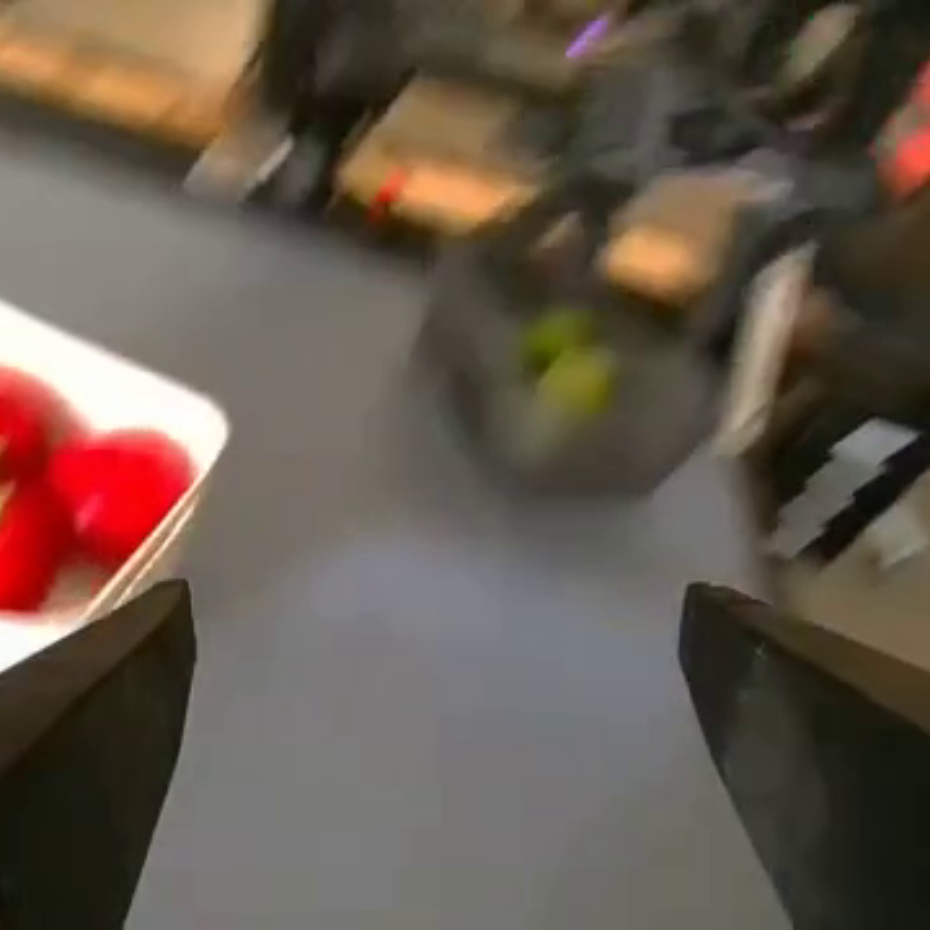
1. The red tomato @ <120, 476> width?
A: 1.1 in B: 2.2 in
B
